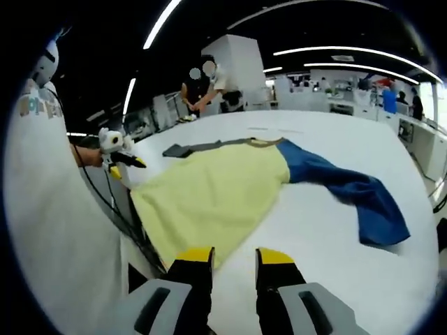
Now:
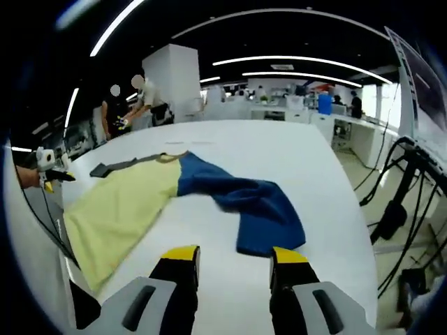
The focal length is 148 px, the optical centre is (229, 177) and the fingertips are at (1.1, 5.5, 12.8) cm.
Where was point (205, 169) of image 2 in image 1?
[310, 158]
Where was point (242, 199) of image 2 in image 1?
[360, 192]
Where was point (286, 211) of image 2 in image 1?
[391, 208]
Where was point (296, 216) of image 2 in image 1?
[399, 212]
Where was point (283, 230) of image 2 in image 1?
[389, 225]
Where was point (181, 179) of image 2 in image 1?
[290, 165]
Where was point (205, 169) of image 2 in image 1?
[310, 157]
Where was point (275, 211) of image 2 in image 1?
[384, 206]
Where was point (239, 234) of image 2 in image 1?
[360, 226]
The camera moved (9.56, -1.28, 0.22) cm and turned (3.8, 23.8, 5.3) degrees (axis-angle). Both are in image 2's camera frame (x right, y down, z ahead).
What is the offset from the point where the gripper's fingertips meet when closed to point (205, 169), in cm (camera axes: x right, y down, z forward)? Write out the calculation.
Same point in image 1: (310, 158)
Lens distortion: too large to triangulate
Depth ≈ 32.6 cm
Right of the camera = (x - centre x) × depth / focal length = (205 - 229) × 32.6 / 148 = -5.3 cm
Down from the camera = (y - centre y) × depth / focal length = (169 - 177) × 32.6 / 148 = -1.8 cm
Offset = (right, down, depth) - fingertips = (-5.3, -1.8, 32.6) - (1.1, 5.5, 12.8) = (-6.4, -7.3, 19.8) cm
Between the fingers? no
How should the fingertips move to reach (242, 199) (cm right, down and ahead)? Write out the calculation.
Same point in image 1: (360, 192)
Lens distortion: too large to triangulate
Depth ≈ 22.1 cm
Right of the camera = (x - centre x) × depth / focal length = (242 - 229) × 22.1 / 148 = 1.9 cm
Down from the camera = (y - centre y) × depth / focal length = (199 - 177) × 22.1 / 148 = 3.3 cm
Offset = (right, down, depth) - fingertips = (1.9, 3.3, 22.1) - (1.1, 5.5, 12.8) = (0.8, -2.2, 9.3) cm
Between the fingers? no
